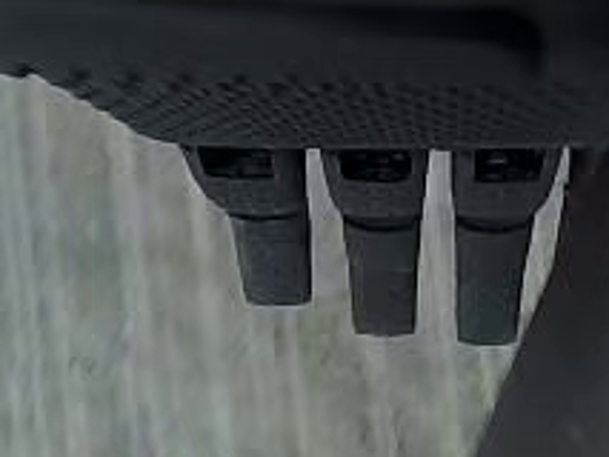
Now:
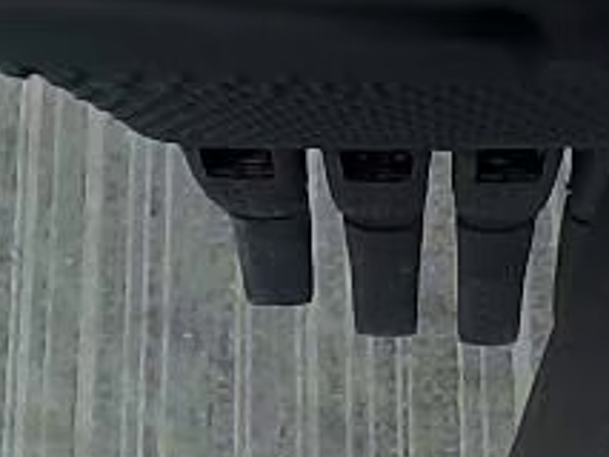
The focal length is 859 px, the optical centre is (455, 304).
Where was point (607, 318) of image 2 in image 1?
on the gripper
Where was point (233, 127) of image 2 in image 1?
on the gripper
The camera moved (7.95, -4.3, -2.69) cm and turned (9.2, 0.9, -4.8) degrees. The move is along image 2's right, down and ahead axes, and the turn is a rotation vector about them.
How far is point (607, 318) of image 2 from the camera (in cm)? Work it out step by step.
Match in image 1: it moves with the camera, so can't triangulate
Depth by eye ≈ 6.5 cm
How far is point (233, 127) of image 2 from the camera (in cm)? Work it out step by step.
Match in image 1: it moves with the camera, so can't triangulate
Depth by eye ≈ 8.3 cm
